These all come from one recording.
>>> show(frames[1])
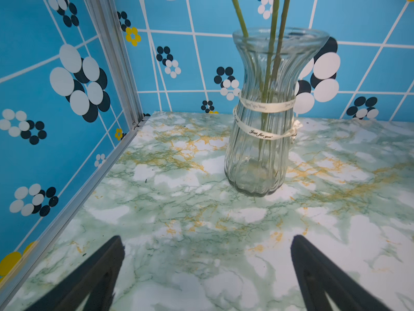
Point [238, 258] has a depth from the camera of 8.9 inches.
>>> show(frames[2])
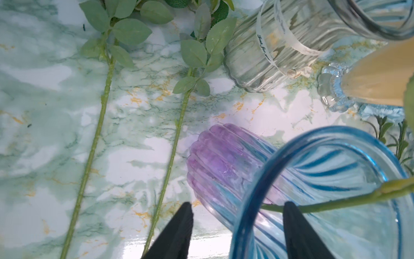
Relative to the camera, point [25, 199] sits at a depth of 10.0 inches.
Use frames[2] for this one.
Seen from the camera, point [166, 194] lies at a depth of 11.0 inches.
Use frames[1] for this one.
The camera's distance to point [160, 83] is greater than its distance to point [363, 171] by 5.7 inches.
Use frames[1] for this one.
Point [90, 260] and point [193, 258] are 6.9 inches apart.
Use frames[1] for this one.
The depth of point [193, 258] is 8.9 inches.
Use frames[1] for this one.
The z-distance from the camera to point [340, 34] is 14.3 inches.
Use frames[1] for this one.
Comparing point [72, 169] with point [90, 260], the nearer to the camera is point [90, 260].
